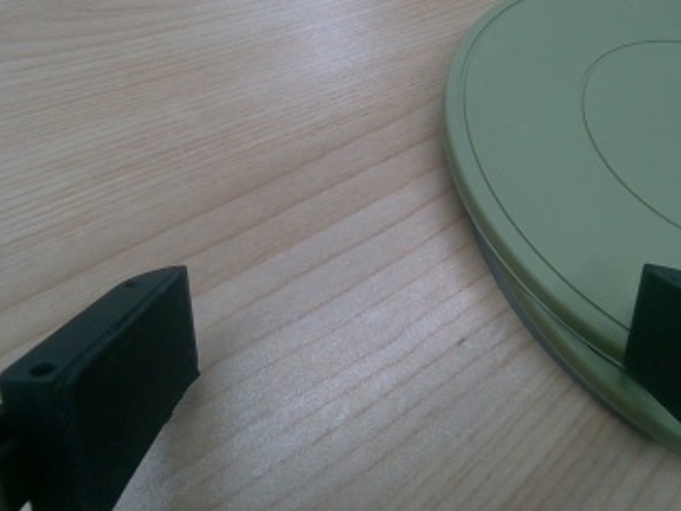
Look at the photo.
please estimate depth for pixel (524, 292)
Reply in plain English.

It's roughly 10.4 centimeters from the lens.

Checking: how far is the plate seen at (643, 160) from pixel (524, 292)? Reply in plain English.

Around 5.2 centimeters, point to point.

Has the plate seen at (643, 160) got more than 4.9 centimeters of space between it and the camera? (Y/N)

Y

does pixel (103, 267) sit further than 7 centimeters away from the lens
(Y/N)

Y

Does the gap between the lens and pixel (545, 33) exceed 8 centimeters? (Y/N)

Y

Measure how far pixel (320, 299) and pixel (545, 33) are from each other. Reply in plain English.

Around 11.8 centimeters, point to point.

